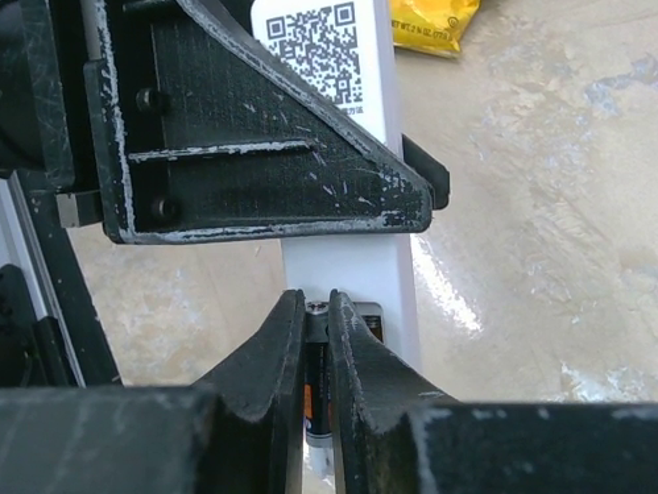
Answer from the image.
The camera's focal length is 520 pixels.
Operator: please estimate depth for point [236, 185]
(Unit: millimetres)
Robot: 141 millimetres
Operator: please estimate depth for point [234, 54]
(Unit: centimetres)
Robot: 13.4 centimetres
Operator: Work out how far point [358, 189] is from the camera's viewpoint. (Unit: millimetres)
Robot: 132 millimetres
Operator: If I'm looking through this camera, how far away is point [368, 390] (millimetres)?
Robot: 78 millimetres
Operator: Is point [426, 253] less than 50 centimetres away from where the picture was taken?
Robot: yes
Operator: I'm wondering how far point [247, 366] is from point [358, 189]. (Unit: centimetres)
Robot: 5.9 centimetres
